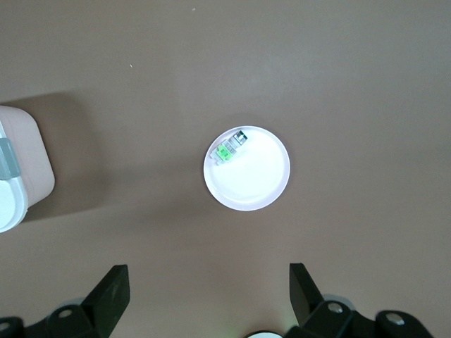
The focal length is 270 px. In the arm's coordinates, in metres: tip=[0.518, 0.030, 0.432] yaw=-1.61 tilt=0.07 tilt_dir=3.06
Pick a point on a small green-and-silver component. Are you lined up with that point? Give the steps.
Small green-and-silver component: pixel (224, 151)
Going straight down, the gripper lands at: (220, 161)
Offset right in the picture ≈ 0.009 m
Offset up in the picture ≈ 0.021 m
Picture right, in the arm's axes = (cos(yaw), sin(yaw)) = (cos(-1.61), sin(-1.61)) = (-0.039, -0.999)
Picture up, in the arm's axes = (-sin(yaw), cos(yaw)) = (0.999, -0.039)
Move = offset right × picture right + offset up × picture up = 0.009 × (-0.039, -0.999) + 0.021 × (0.999, -0.039) = (0.021, -0.010) m
New position = tip + move = (0.518, 0.030) + (0.021, -0.010) = (0.539, 0.020) m
Distance to move = √(0.021² + (-0.010)²) = 0.023 m
Lined up (within 0.02 m)? 0.023 ≥ 0.02, so no
